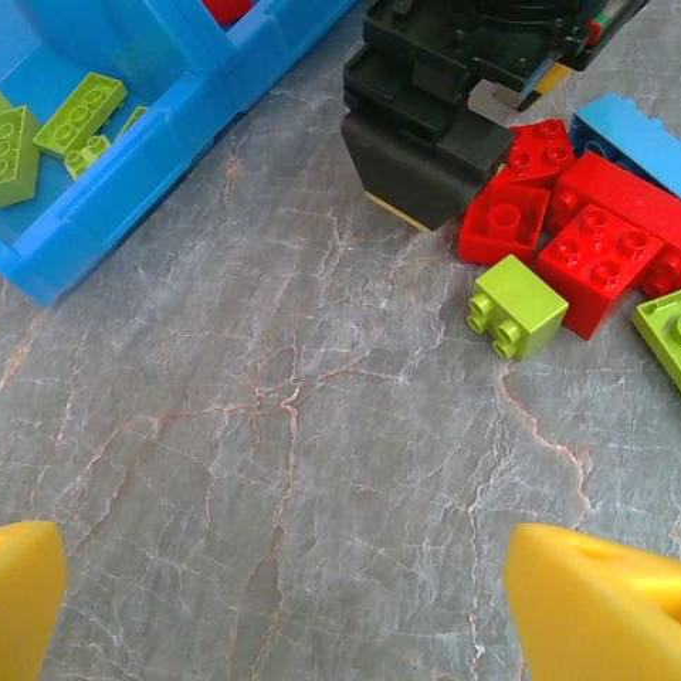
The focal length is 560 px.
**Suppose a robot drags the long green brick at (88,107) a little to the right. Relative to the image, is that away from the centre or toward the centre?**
Toward the centre.

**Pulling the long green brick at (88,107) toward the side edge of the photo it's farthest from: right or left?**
Right.

